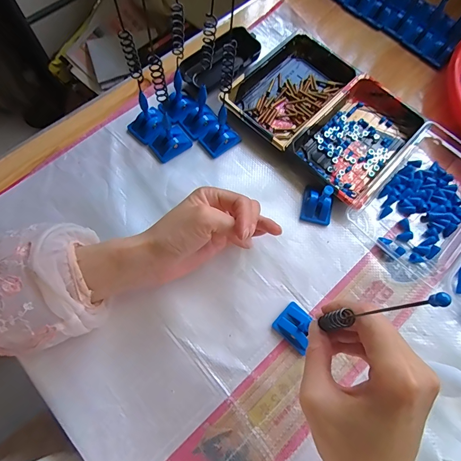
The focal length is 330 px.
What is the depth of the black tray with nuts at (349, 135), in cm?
40.7
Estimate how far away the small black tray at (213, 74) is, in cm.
43.2
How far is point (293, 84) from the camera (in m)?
0.414
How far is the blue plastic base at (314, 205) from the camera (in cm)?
36.9
